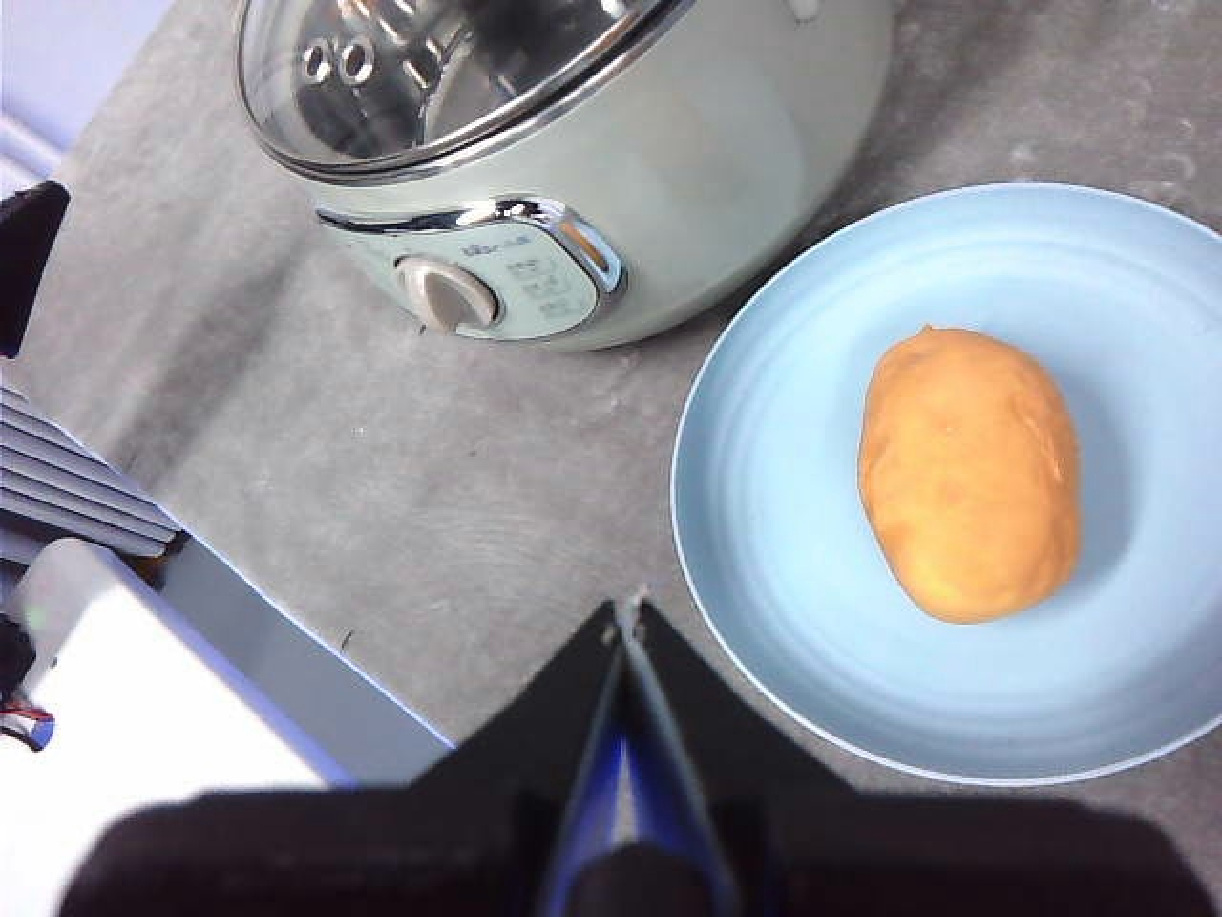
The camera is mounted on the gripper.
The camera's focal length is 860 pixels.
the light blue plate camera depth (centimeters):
29.0
